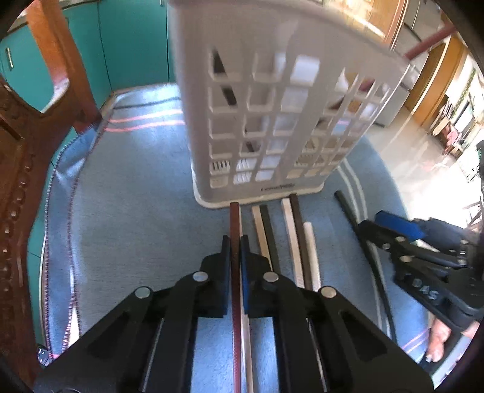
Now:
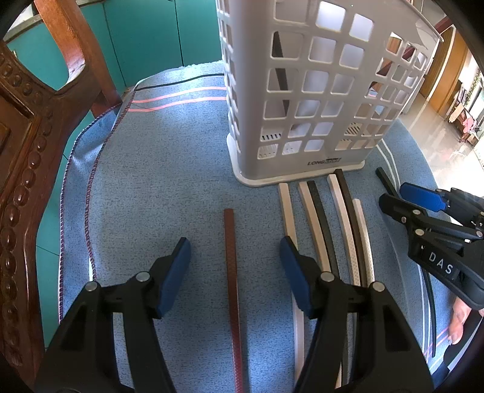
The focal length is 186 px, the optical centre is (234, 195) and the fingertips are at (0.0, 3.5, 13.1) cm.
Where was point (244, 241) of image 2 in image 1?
[197, 256]
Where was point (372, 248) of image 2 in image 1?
[321, 268]
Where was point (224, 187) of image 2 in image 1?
[184, 208]
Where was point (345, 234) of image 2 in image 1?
[293, 254]
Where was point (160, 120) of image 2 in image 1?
[134, 141]
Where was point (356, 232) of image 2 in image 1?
[304, 253]
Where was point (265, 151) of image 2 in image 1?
[217, 181]
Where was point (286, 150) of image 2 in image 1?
[237, 180]
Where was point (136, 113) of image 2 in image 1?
[112, 132]
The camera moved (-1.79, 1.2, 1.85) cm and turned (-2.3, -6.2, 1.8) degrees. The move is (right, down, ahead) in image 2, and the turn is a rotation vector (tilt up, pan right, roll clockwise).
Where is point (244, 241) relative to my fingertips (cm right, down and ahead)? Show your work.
Same point in image 1: (197, 256)
Lens distortion: small
With the camera's turn undone = (197, 256) rotated by (2.3, 6.2, -1.8) degrees = (220, 248)
Disparity in x = 220 - 244 = -24 px
Pixels from centre = 220 - 234 = -14 px
Depth = (focal length · move right - pixels from centre · move ahead) / disparity = (186 · (-1.79) - (-14) · 1.85) / (-24) = (-332.94 - (-25.9)) / (-24) = -307.04 / (-24) = 12.8 cm
Right of the camera = (x - centre x) · depth / focal length = (244 - 234) · 12.8 / 186 = 0.7 cm
Down from the camera = (y - centre y) · depth / focal length = (241 - 195) · 12.8 / 186 = 3.2 cm
From the fingertips = (right, down, depth) - fingertips = (0.7, 3.2, 12.8) - (0.0, 3.5, 13.1) = (0.7, -0.3, -0.3) cm
Is that point where the fingertips would close? yes
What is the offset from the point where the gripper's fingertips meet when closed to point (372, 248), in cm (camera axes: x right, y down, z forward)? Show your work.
Same point in image 1: (321, 268)
Lens distortion: too large to triangulate
Depth by eye ≈ 11.1 cm
Right of the camera ≈ 10.8 cm
Down from the camera ≈ 4.2 cm
From the fingertips = (right, down, depth) - fingertips = (10.8, 4.2, 11.1) - (0.0, 3.5, 13.1) = (10.8, 0.7, -2.0) cm
Is that point where the fingertips would close? no
